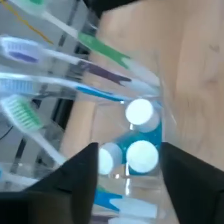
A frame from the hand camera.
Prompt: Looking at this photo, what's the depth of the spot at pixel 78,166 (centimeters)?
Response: It's roughly 7.5 cm from the lens.

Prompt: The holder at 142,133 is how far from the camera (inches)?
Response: The depth is 6.5 in.

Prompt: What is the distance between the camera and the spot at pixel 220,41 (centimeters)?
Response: Estimated at 25.9 cm.

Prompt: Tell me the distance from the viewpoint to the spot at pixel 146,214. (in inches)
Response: I'd say 6.3 in.

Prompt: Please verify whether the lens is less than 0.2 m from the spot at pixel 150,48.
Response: No

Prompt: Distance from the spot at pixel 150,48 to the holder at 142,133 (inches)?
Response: I get 7.2 in.

